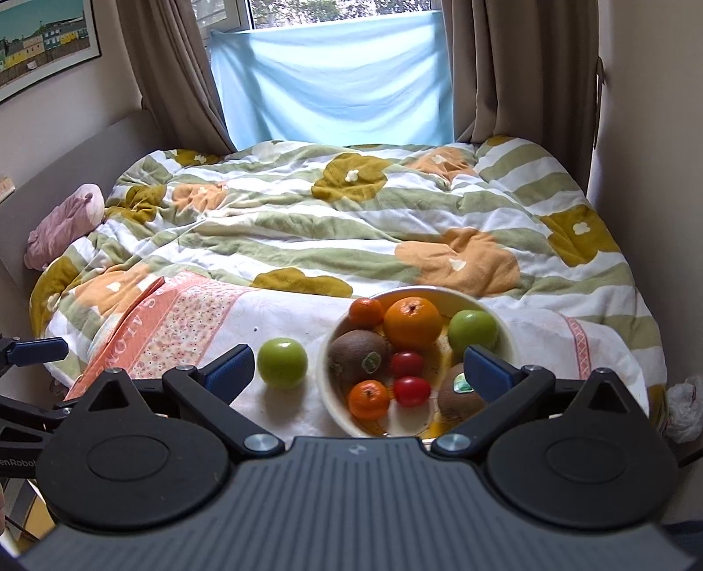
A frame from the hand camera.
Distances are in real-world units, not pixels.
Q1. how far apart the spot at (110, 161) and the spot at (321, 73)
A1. Around 108.0 centimeters

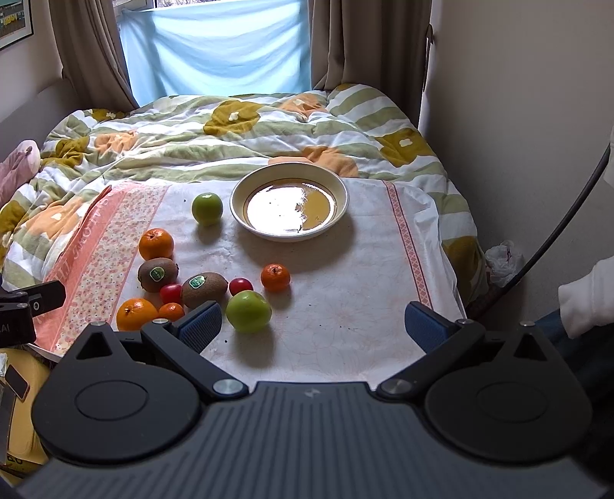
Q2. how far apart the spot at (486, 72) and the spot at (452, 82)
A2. Around 27.4 centimeters

